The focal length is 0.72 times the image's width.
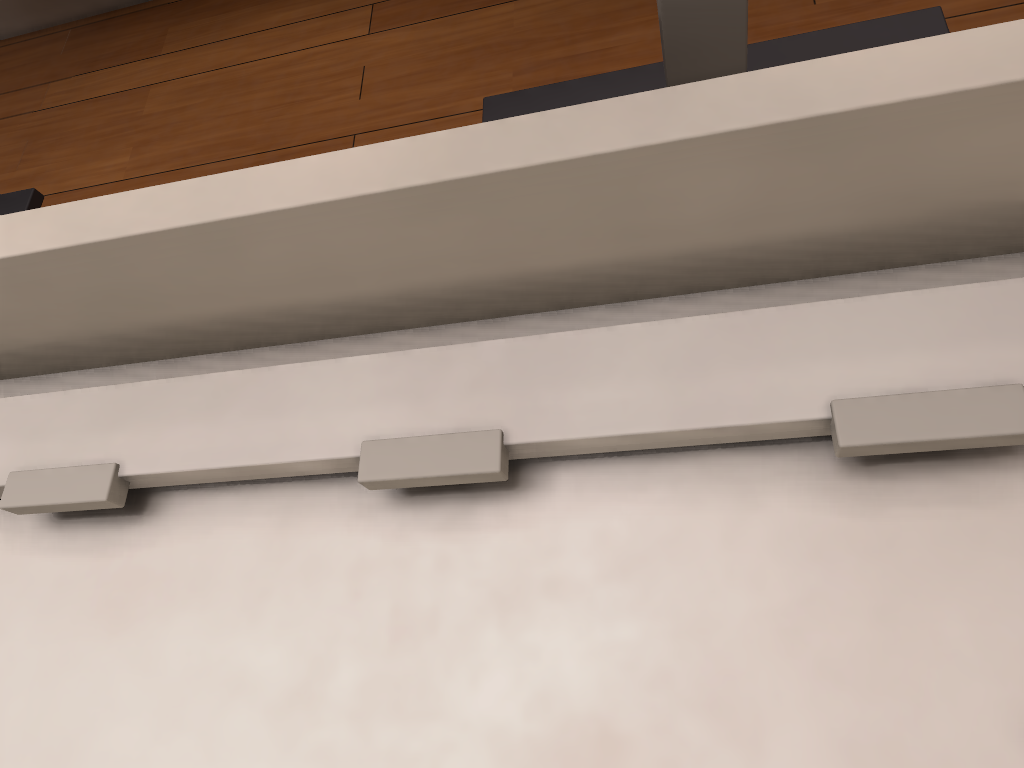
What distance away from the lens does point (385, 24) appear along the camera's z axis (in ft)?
7.235

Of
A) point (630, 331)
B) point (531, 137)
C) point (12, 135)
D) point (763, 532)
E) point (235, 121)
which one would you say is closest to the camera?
point (531, 137)

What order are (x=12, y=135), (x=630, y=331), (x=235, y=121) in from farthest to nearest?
(x=12, y=135)
(x=235, y=121)
(x=630, y=331)

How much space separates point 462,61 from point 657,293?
1733 millimetres

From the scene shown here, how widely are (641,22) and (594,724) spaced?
1896 millimetres

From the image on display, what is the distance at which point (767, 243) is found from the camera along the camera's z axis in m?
0.484

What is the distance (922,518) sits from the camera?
0.439 metres

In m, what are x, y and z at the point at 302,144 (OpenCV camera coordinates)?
(-0.583, -0.666, 2.079)

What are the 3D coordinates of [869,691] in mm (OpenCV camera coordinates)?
(196, 168, 409)

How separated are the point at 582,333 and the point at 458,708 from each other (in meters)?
0.252

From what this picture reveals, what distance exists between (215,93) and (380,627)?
87.62 inches

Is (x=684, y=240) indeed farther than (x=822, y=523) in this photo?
Yes

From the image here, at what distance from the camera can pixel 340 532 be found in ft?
1.755

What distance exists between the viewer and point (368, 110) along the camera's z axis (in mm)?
2066

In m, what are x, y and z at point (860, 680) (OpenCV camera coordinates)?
(0.192, 0.164, 0.413)

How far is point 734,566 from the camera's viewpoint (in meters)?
0.455

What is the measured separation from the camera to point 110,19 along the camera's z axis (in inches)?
103.19

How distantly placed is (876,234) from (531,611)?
0.324 m

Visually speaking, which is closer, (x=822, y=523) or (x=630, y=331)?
(x=822, y=523)

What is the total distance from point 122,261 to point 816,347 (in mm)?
462

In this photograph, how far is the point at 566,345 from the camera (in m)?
0.505

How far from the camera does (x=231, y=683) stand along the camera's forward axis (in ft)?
1.669

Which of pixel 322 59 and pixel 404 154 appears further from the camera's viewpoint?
pixel 322 59
